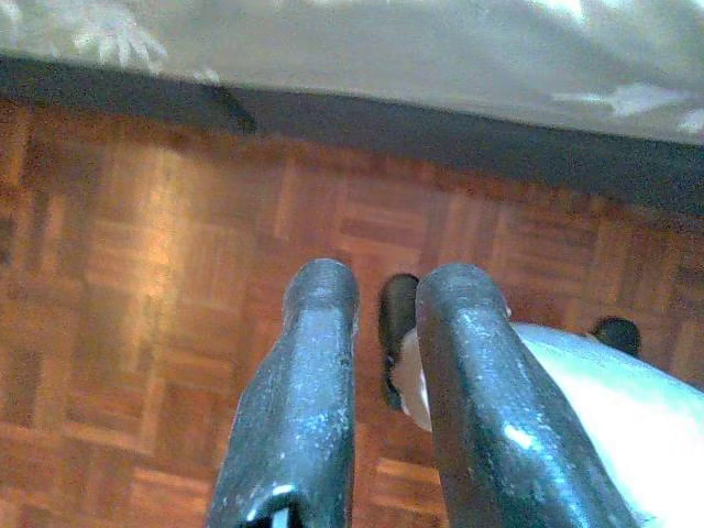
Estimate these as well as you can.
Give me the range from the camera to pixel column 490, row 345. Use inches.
Around 2.6 in.

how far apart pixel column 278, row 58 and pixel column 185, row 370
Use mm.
Around 530 mm.

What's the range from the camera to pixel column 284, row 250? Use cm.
Around 66.4 cm.

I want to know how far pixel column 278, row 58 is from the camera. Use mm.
Around 302 mm.

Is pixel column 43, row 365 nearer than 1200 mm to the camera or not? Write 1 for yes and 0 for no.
1

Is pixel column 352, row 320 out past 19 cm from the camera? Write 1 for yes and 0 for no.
0

